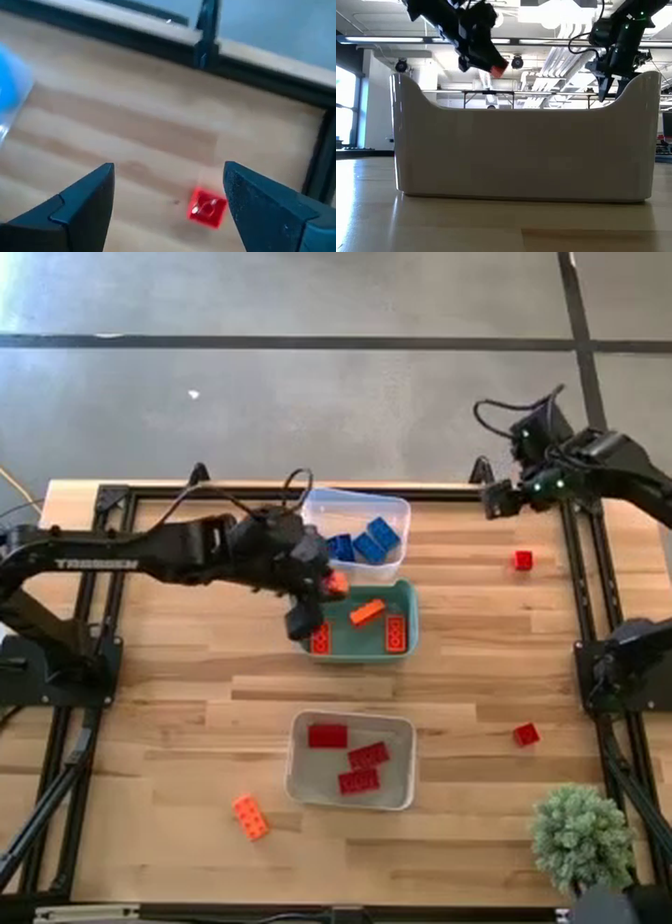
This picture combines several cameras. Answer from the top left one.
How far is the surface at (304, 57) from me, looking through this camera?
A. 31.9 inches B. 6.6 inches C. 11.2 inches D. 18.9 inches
C.
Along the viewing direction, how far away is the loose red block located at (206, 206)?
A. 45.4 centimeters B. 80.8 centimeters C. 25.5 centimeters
C.
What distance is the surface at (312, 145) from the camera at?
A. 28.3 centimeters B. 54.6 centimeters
A.
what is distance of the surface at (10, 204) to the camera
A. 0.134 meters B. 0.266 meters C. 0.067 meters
B.
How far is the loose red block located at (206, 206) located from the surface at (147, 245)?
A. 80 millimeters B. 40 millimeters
A.
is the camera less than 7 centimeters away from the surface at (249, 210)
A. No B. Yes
A.
